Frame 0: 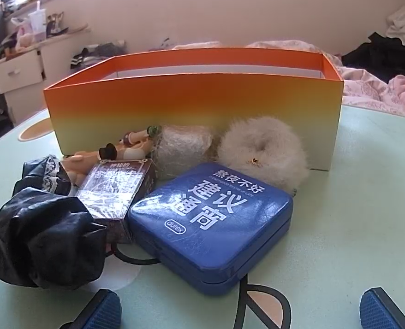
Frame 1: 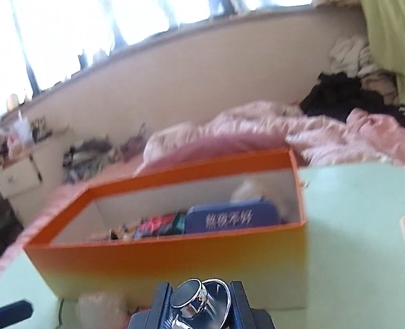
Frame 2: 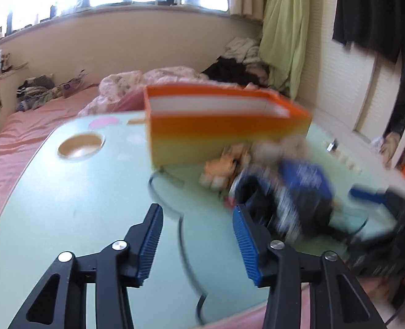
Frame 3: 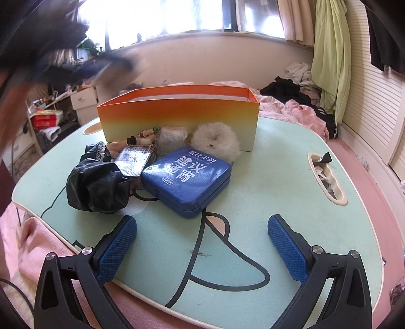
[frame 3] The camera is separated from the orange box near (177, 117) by 0.181 meters.
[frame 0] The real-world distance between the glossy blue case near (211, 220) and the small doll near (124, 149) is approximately 0.096 meters.
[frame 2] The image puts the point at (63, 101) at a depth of 0.869 meters.
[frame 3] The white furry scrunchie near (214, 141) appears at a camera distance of 0.166 meters.
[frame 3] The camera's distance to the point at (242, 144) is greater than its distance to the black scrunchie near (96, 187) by 0.102 meters.
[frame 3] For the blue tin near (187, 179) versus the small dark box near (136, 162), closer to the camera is the blue tin.
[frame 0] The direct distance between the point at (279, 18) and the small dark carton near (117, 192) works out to 1.301 meters.
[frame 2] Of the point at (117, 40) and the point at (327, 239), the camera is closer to the point at (327, 239).
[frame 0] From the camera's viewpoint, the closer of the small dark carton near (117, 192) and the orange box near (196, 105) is the small dark carton.
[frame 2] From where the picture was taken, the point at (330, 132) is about 0.927 meters away.
